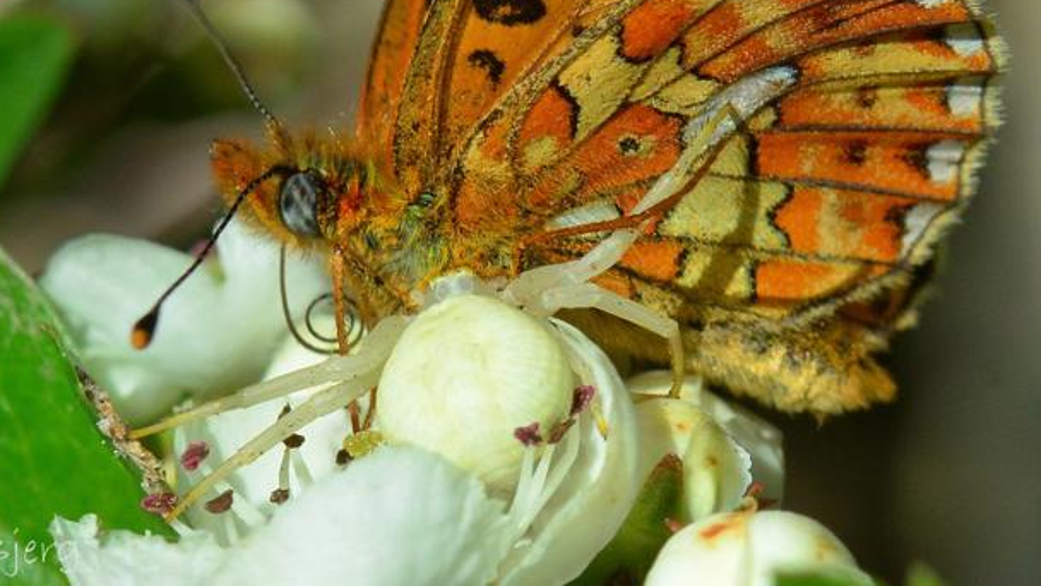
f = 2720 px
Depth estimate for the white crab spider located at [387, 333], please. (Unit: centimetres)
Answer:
~8.7 cm
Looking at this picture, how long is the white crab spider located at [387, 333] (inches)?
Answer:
~0.8 in
